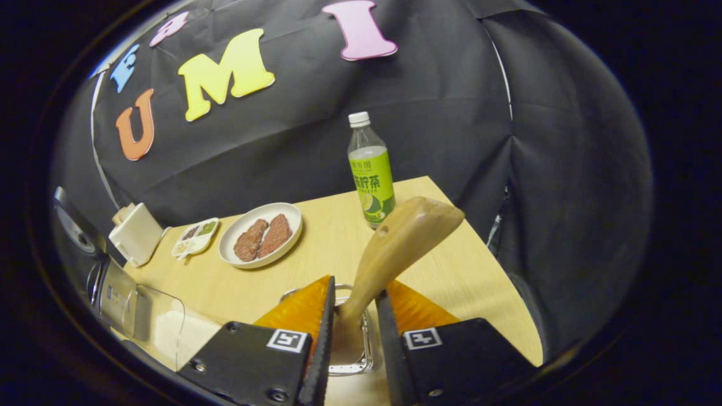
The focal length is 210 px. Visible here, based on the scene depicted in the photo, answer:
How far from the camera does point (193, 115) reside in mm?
439

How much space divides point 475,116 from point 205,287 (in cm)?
87.5

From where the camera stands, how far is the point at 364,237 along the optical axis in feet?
1.12

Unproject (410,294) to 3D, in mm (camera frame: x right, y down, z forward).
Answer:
(30, 63, 109)

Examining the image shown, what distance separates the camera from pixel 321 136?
0.55 metres

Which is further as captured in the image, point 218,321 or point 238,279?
point 238,279

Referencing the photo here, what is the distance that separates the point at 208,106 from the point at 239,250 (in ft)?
1.78

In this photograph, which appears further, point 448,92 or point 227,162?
point 227,162

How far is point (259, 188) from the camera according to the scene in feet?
1.98

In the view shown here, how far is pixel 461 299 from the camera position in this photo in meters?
0.19

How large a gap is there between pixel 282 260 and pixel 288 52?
24.75 inches

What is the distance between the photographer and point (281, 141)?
54.0 cm

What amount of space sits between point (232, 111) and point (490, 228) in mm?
1123

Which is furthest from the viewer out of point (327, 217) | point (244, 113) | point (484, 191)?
point (484, 191)

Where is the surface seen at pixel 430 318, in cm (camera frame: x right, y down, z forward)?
(3.6, 6.6, 8.2)

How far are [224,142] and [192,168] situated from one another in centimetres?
18.4

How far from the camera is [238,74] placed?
0.41 m

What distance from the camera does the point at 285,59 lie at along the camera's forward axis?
416 millimetres

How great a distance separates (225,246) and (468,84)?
0.84 metres

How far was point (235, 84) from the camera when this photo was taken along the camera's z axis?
0.43 m

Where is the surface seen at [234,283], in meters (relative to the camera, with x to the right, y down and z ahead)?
(-0.226, 0.168, 0.286)

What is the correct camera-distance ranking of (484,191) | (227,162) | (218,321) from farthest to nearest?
1. (484,191)
2. (227,162)
3. (218,321)

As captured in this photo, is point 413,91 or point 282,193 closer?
point 413,91
